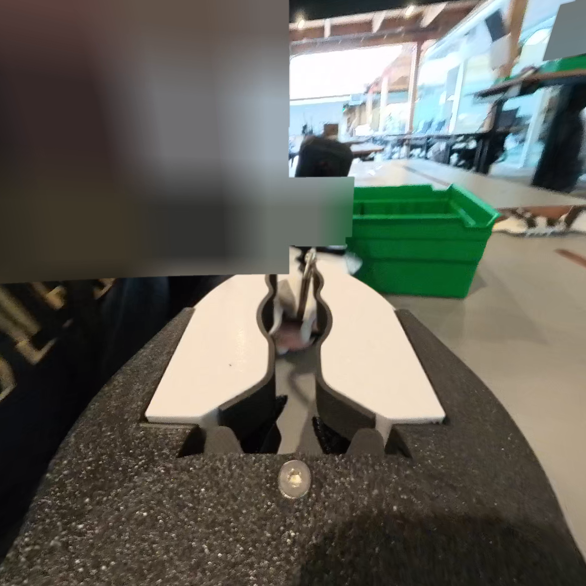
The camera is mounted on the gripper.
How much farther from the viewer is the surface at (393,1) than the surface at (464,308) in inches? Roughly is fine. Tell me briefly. Approximately 140 inches.
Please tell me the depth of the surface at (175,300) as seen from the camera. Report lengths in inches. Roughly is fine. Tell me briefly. Around 12 inches.
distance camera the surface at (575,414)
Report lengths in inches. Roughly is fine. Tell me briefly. Close to 8 inches.
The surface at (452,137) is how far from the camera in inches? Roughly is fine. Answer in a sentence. The camera is 147 inches from the surface at (452,137).
